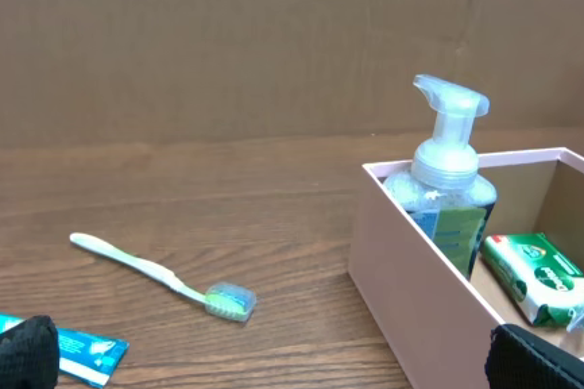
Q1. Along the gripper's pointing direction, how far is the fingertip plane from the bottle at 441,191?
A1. ~193 mm

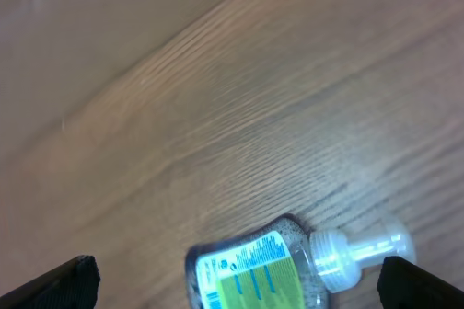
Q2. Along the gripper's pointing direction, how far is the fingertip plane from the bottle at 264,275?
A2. ~86 mm

